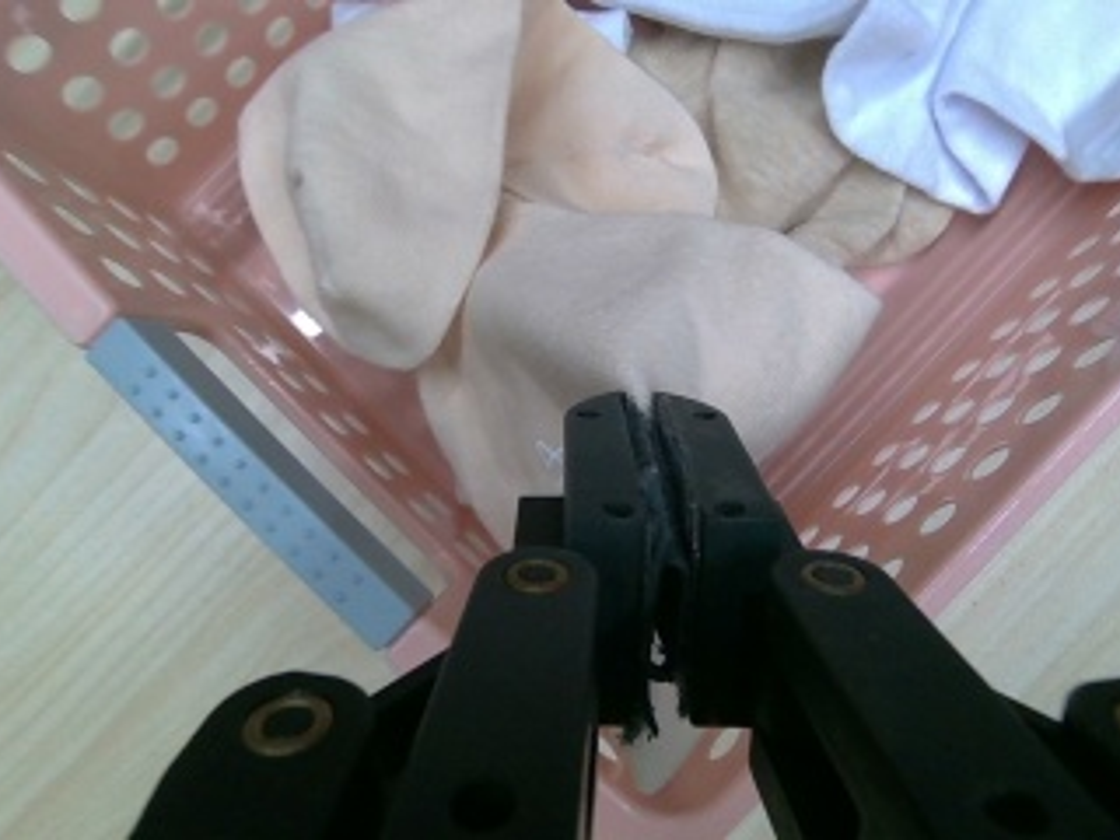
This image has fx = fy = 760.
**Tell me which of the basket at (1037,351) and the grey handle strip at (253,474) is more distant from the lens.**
the basket

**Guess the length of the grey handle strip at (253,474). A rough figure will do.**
3 inches

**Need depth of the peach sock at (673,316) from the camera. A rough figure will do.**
6 inches

